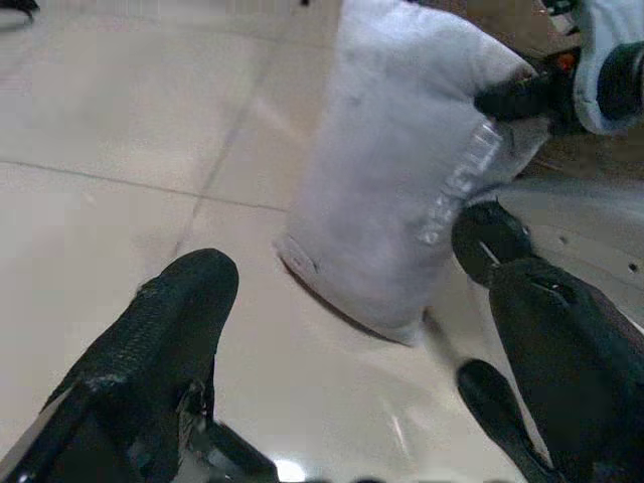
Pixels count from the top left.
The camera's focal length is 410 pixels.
- how far away is the spot at pixel [361, 292] from the camera in this shot
Use centimeters.
- Around 57.2cm
- What's the camera depth reading for the spot at pixel [444, 249] in centimeters?
- Around 47.6cm
- Which is the closer of the two, the spot at pixel [308, 311] or the spot at pixel [525, 291]?
- The spot at pixel [525, 291]
- Quick one: depth of the spot at pixel [265, 266] in centimeters?
- Around 67.9cm
- Distance, the spot at pixel [380, 348] to the spot at pixel [525, 291] in centimeters?
- Around 55.9cm
